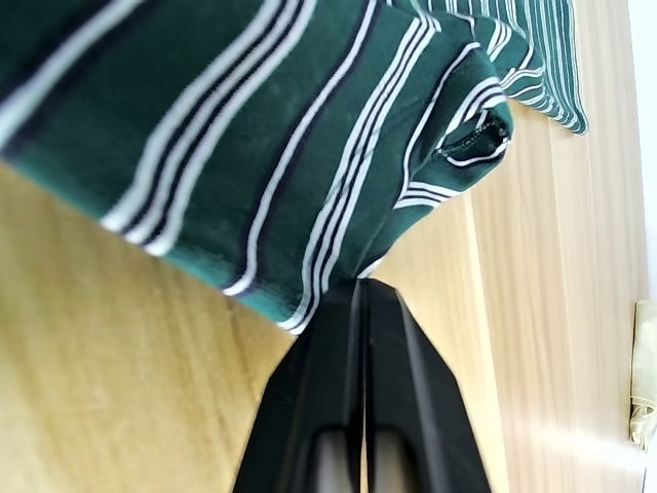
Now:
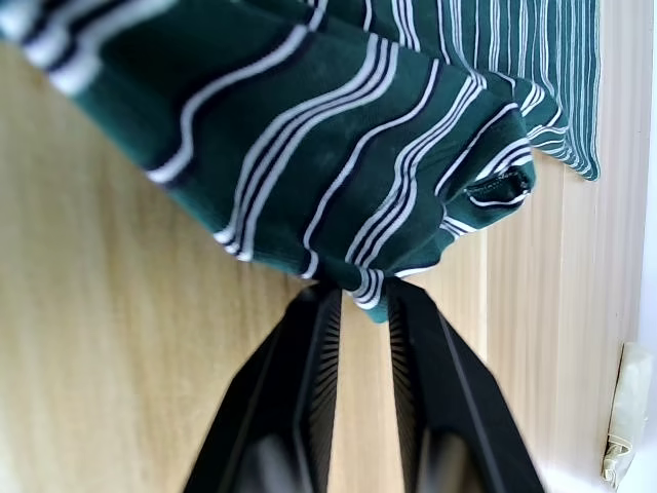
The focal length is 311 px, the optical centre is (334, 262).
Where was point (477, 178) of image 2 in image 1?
[447, 131]
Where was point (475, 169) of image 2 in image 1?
[444, 122]
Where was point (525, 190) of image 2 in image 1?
[504, 138]
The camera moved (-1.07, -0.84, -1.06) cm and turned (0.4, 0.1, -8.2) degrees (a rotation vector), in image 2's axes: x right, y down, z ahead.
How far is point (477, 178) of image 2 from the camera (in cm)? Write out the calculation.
Match in image 1: (447, 131)
Lens distortion: small
With the camera's turn undone = (447, 131) rotated by (-0.4, -0.1, 8.2) degrees = (463, 151)
Shift in y = 151 − 178 = -27 px
Pixels from centre = 151 − 262 = -111 px
Depth = (focal length × move down − pixels from centre × move ahead) ÷ shift = (311 × (-0.84) − (-111) × (-1.06)) ÷ (-27) = (-261.24 − 117.66) ÷ (-27) = -378.9 ÷ (-27) = 14.0 cm
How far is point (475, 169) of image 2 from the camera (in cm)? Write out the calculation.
Match in image 1: (444, 122)
Lens distortion: small
With the camera's turn undone = (444, 122) rotated by (-0.4, -0.1, 8.2) degrees = (462, 142)
Shift in y = 142 − 169 = -27 px
Pixels from centre = 142 − 262 = -120 px
Depth = (focal length × move down − pixels from centre × move ahead) ÷ shift = (311 × (-0.84) − (-120) × (-1.06)) ÷ (-27) = (-261.24 − 127.2) ÷ (-27) = -388.44 ÷ (-27) = 14.4 cm
